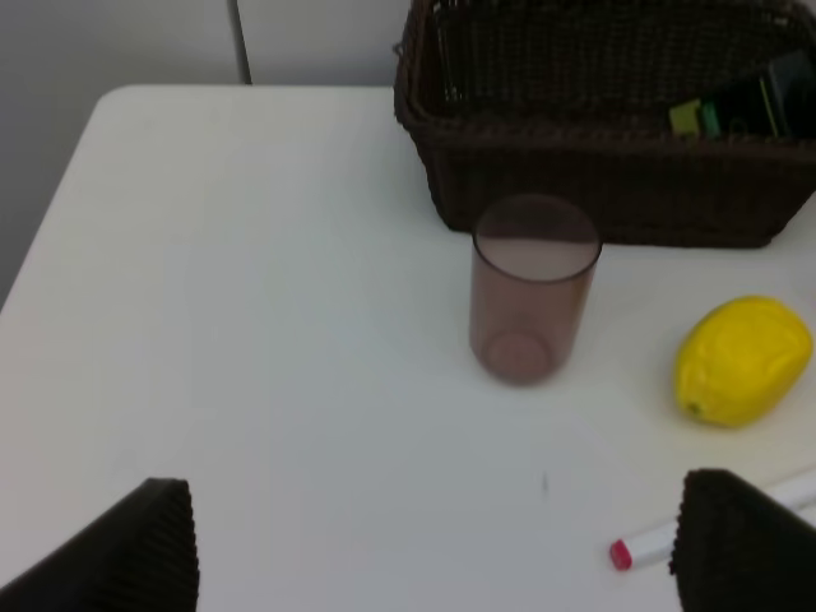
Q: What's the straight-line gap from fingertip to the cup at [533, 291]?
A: 27.8 centimeters
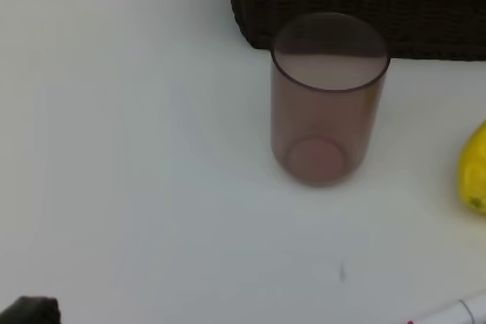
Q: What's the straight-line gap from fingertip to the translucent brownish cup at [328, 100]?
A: 26.7 centimeters
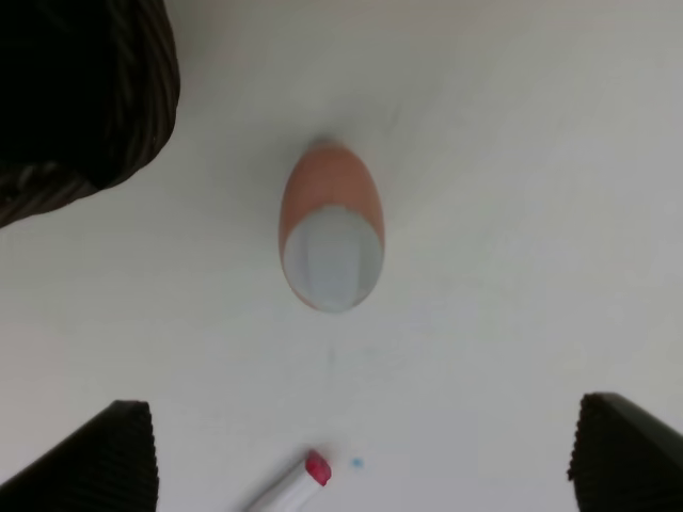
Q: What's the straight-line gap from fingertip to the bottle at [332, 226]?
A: 6.1 centimeters
